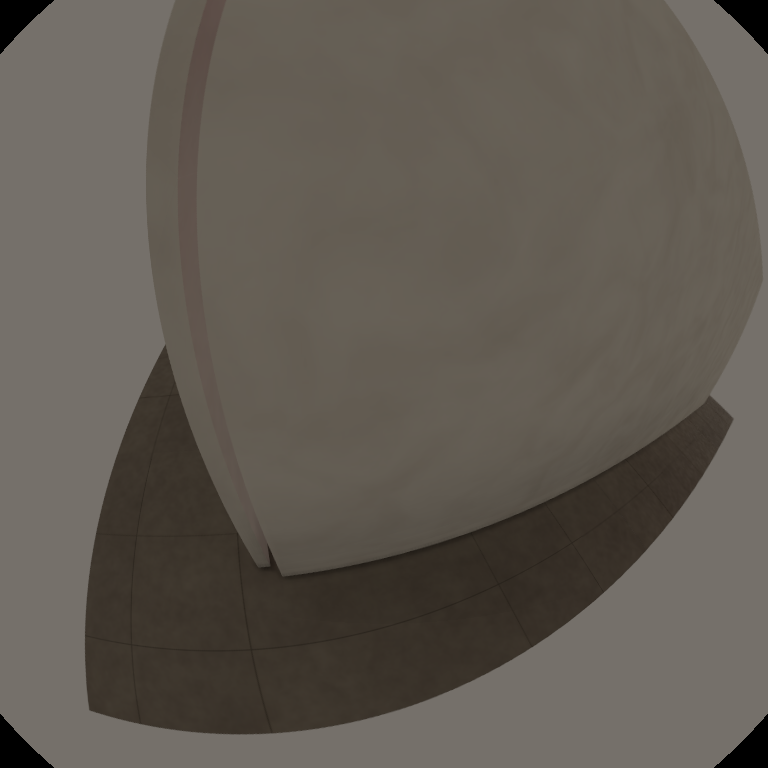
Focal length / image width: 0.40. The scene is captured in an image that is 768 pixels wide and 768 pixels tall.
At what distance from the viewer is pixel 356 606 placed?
3.622 ft

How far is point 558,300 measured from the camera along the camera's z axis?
2.187ft

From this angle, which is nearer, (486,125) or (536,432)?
(486,125)

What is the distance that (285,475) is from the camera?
73.2cm

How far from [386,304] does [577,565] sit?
71.45 inches

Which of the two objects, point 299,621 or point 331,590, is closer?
point 299,621

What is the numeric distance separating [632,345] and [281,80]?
137.1 centimetres

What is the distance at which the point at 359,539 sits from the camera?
3.604 feet

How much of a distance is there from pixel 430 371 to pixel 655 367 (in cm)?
146.7

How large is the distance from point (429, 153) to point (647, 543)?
2545 mm

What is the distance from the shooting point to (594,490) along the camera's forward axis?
1783mm

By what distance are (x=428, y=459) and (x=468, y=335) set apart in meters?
0.413

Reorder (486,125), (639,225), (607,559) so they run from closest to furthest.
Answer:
(486,125), (639,225), (607,559)

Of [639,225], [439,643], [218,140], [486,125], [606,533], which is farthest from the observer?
[606,533]

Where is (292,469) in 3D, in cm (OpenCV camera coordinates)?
(-23.1, 21.6, 72.6)

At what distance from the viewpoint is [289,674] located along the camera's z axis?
2.591 ft

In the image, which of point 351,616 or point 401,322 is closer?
point 401,322

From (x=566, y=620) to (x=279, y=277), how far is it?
73.76 inches

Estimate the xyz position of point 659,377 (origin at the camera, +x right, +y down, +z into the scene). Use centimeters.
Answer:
(166.1, -3.9, 131.0)

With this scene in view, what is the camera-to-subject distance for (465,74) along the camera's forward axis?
30.3 centimetres

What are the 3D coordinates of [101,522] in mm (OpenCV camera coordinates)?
(-1583, 776, 1056)

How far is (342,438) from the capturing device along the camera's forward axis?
0.712 m

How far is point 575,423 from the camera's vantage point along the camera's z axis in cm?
112.8
